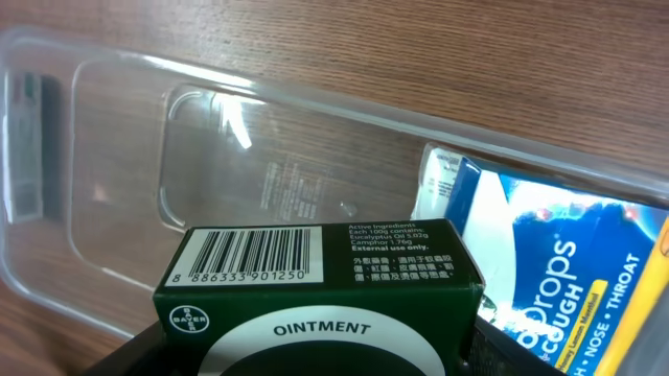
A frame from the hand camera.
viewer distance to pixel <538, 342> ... 133mm.
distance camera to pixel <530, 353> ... 62mm.
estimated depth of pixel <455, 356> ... 74mm.
